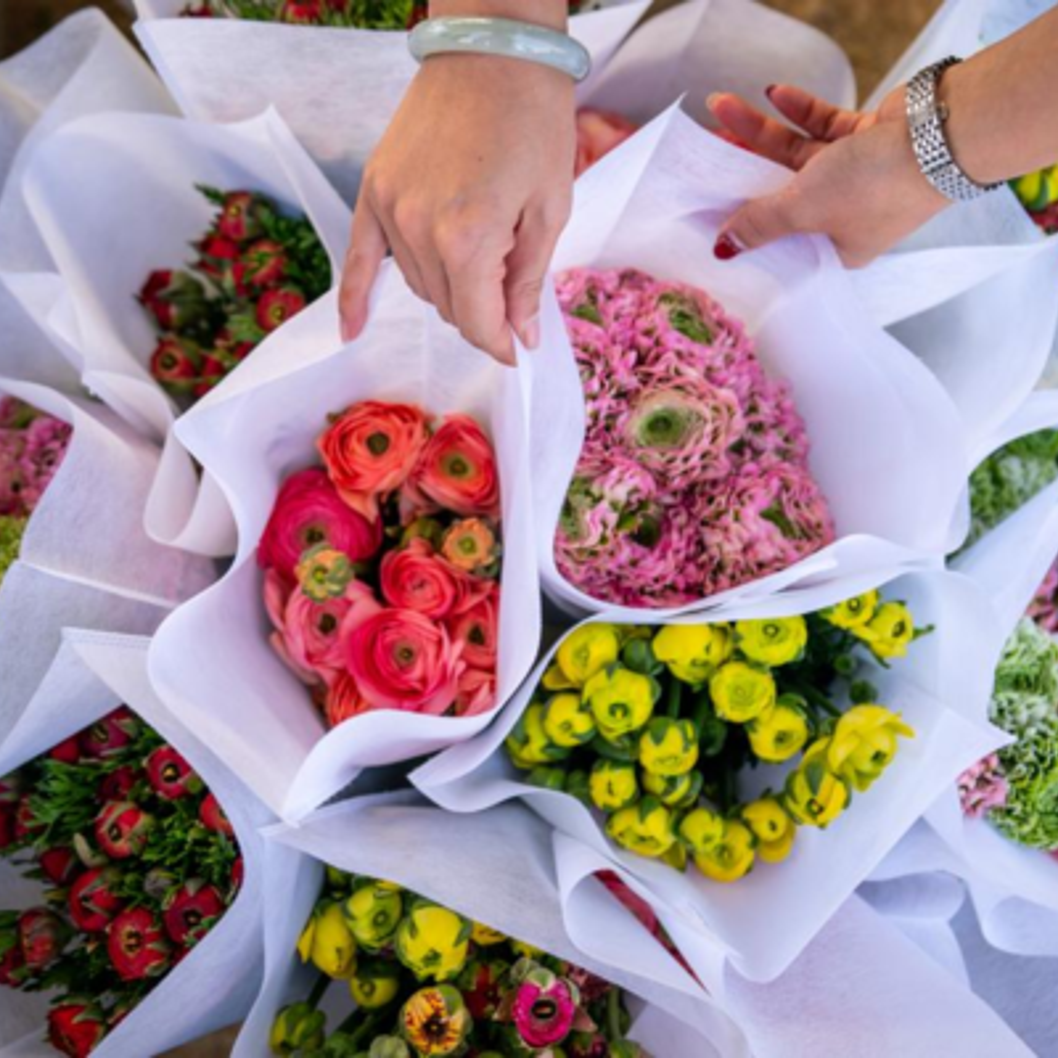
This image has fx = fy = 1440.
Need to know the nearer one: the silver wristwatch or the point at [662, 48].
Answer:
silver wristwatch
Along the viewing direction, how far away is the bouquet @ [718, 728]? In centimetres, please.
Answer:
74.1
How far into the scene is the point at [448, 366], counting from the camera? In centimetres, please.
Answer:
74.5
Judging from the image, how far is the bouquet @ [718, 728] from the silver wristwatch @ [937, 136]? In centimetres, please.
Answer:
31.0
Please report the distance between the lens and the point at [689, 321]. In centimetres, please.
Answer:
74.2
